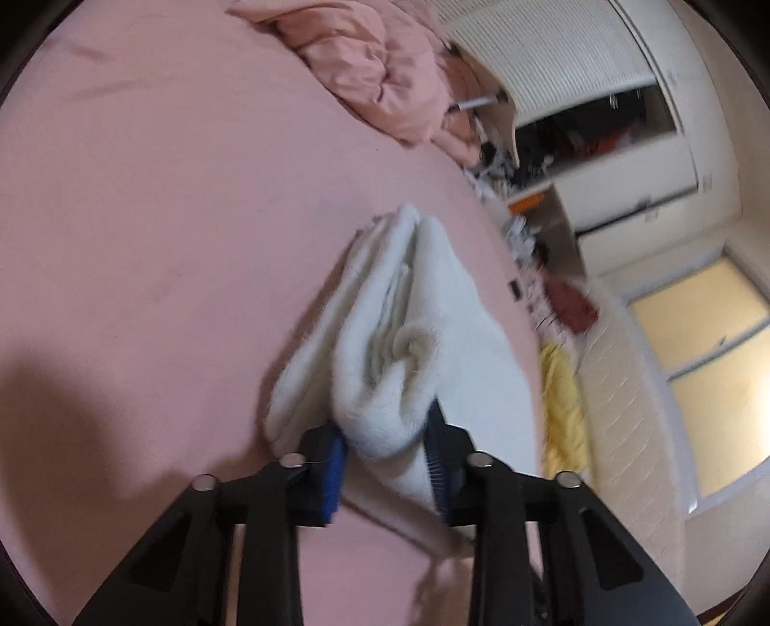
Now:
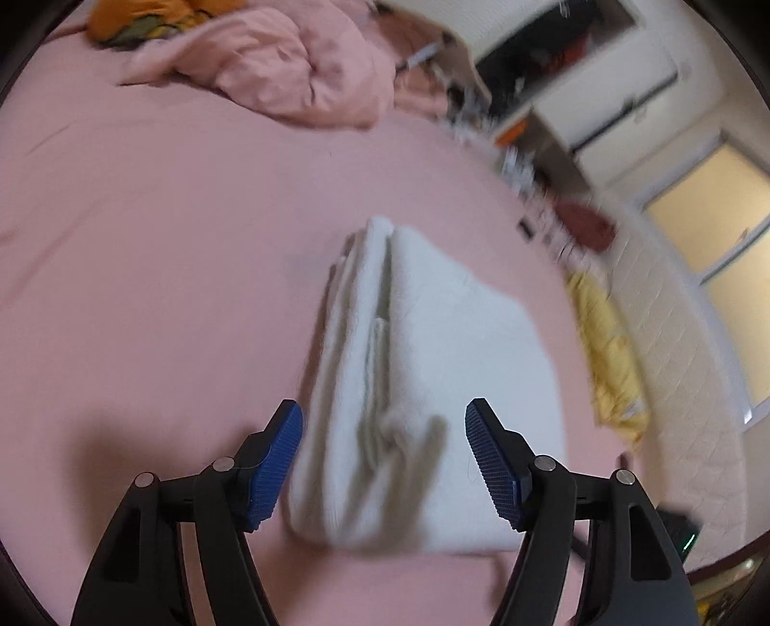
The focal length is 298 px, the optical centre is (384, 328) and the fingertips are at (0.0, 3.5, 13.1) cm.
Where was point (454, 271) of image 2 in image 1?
[463, 273]
